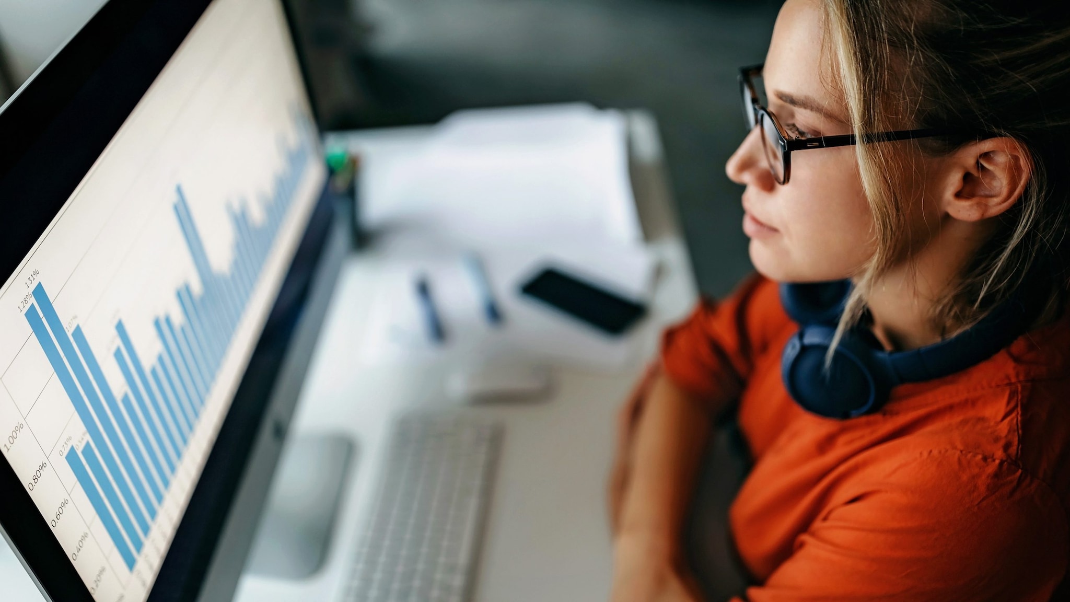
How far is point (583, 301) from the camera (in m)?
1.106
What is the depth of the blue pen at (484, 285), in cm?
112.5
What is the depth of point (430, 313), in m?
1.077
